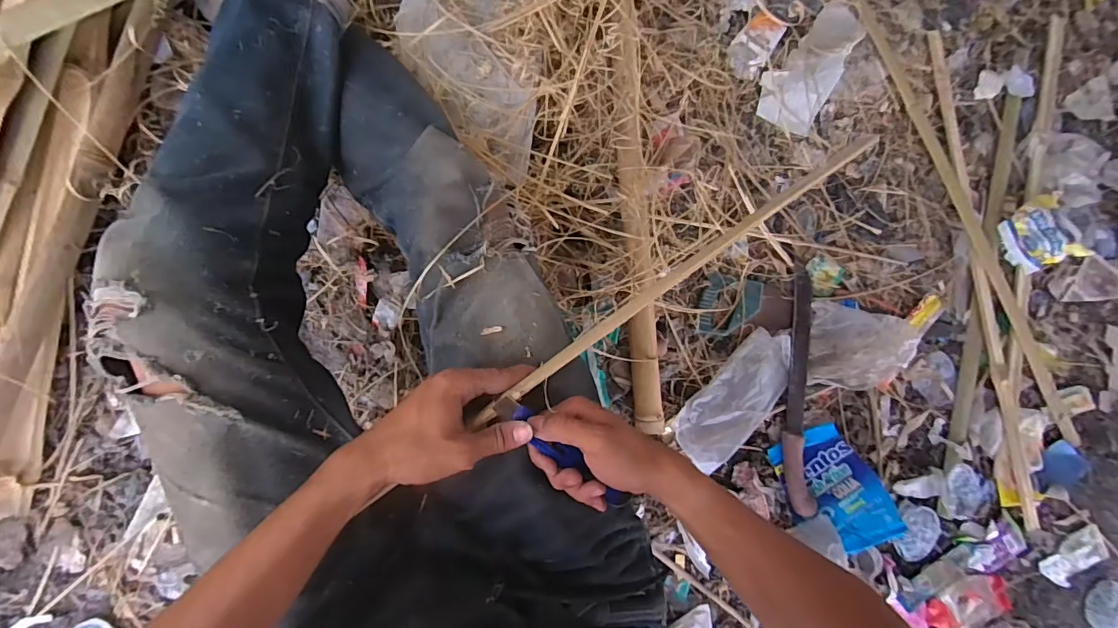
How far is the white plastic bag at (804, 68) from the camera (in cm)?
83.4
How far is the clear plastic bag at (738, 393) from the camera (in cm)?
78.4
